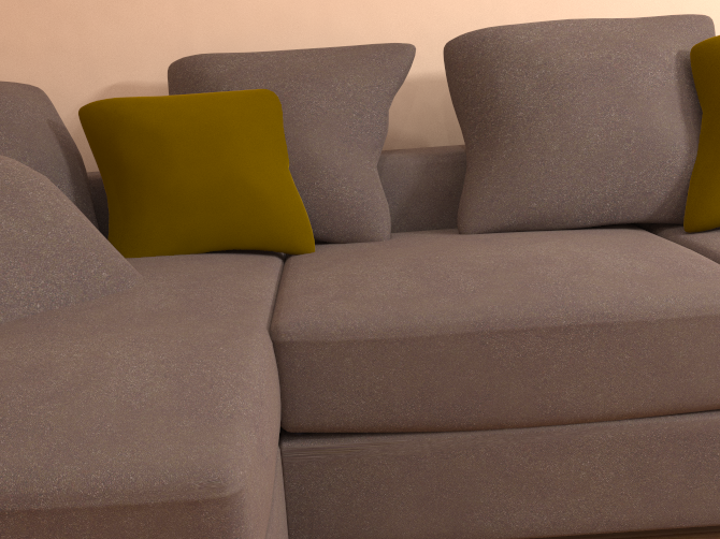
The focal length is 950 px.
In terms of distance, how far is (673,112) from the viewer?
2.55 metres

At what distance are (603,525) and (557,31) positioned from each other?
4.54 ft

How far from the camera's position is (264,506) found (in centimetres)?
141

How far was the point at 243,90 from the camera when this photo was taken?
2710 millimetres

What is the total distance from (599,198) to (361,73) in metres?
0.77

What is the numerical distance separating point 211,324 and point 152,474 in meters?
0.62

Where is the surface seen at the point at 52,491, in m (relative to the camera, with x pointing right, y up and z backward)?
(-0.40, -0.29, -1.24)

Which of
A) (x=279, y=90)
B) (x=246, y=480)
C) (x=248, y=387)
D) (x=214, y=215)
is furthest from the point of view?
(x=279, y=90)

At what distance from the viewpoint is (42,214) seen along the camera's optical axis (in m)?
2.03

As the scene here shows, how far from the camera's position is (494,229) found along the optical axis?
2.59 metres

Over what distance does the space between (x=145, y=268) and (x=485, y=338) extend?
887mm

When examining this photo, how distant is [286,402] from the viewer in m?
1.89

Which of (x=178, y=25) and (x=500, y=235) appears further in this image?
(x=178, y=25)

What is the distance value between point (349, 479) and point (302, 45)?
1.70m

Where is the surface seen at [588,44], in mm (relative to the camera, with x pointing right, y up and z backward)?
(621, 612, -2629)

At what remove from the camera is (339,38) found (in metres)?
3.15

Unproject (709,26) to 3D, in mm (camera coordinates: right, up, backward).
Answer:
(999, 695, -2774)

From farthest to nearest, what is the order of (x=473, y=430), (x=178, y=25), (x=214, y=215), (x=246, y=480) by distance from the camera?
(x=178, y=25) → (x=214, y=215) → (x=473, y=430) → (x=246, y=480)

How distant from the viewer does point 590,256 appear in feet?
7.09

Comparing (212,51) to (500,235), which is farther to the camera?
(212,51)

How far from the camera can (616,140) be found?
2524mm

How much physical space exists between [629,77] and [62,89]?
1805 mm

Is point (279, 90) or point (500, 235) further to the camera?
point (279, 90)
